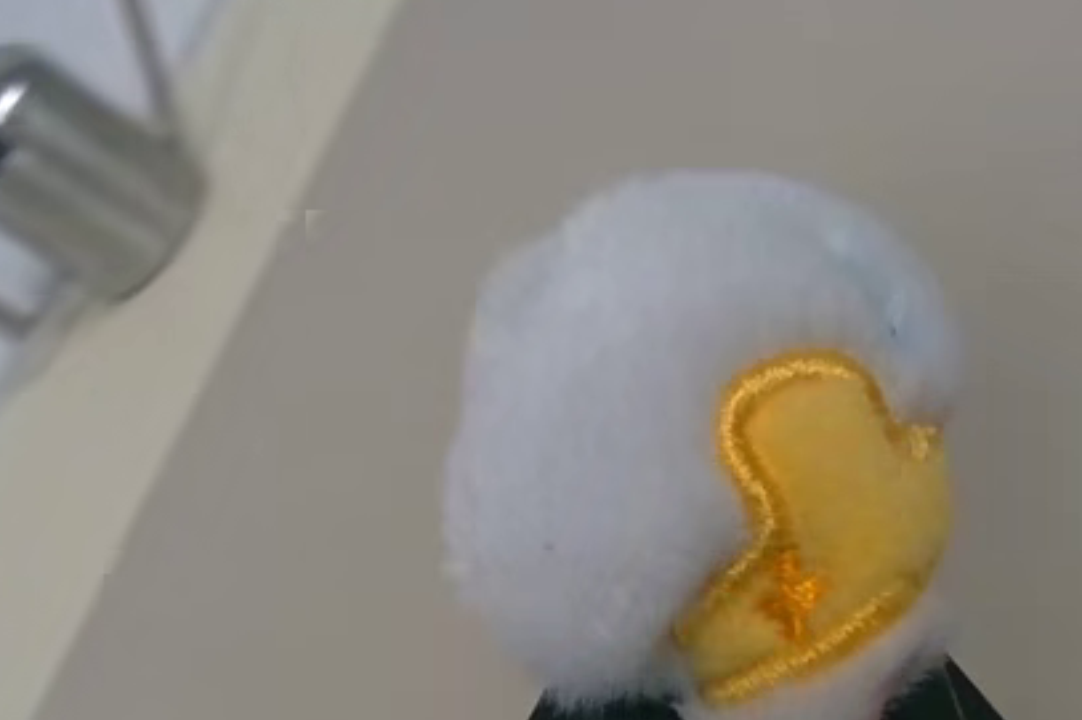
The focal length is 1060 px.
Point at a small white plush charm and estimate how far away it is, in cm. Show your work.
Location: (695, 479)
Edge pixels: (464, 597), (938, 637)
Size in pixels = sqrt((938 - 464)^2 + (637 - 597)^2) = 476 px
True size ≈ 3.2 cm
Distance = focal length * true size / size in pixels = 1060 * 3.2 / 476 = 7.1 cm
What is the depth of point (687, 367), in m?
0.070
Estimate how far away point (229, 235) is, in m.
0.445
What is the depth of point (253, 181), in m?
0.454
